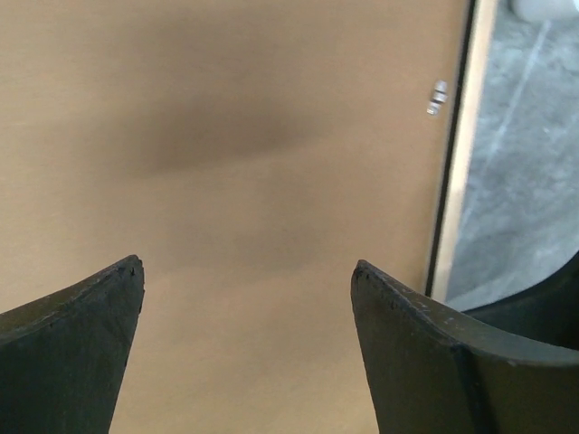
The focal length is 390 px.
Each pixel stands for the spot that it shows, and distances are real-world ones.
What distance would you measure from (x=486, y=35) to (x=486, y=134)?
7.4 centimetres

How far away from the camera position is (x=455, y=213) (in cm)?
32.5

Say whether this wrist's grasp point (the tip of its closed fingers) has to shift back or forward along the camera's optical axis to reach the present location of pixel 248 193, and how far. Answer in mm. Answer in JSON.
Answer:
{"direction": "forward", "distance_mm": 101}

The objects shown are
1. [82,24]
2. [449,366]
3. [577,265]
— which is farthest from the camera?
[577,265]

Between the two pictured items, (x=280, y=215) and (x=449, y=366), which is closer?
(x=449, y=366)

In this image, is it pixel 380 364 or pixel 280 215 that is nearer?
pixel 380 364

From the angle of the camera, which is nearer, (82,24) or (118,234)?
(82,24)

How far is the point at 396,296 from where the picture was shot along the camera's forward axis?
10.4 cm

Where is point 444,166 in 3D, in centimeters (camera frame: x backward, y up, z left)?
(-30.6, 3.8, -11.8)

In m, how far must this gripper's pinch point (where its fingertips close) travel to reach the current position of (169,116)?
0.113

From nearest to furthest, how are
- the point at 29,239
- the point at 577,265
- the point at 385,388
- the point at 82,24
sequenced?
the point at 385,388
the point at 82,24
the point at 29,239
the point at 577,265

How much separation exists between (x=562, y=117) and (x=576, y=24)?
70 millimetres

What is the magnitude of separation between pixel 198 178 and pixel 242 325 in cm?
11.3

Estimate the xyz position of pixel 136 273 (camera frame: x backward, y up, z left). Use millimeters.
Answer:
(-136, -20, 55)

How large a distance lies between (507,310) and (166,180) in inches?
10.28

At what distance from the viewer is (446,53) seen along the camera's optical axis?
0.275m

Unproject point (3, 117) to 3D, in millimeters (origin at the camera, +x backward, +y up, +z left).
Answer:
(-184, 49, 143)

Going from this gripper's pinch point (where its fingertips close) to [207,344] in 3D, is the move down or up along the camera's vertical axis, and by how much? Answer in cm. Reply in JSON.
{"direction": "down", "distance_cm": 7.2}

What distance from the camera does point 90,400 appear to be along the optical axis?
100mm

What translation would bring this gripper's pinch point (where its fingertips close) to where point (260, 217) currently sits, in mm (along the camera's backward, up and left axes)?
(-109, 18, 3)

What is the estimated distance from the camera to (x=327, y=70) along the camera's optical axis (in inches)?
9.65

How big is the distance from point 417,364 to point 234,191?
0.176 m

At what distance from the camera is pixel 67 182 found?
205mm

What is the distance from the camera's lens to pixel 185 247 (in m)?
0.243

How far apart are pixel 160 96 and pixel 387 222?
0.608 feet

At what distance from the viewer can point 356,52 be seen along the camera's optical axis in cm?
24.9

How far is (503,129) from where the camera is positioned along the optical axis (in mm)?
320
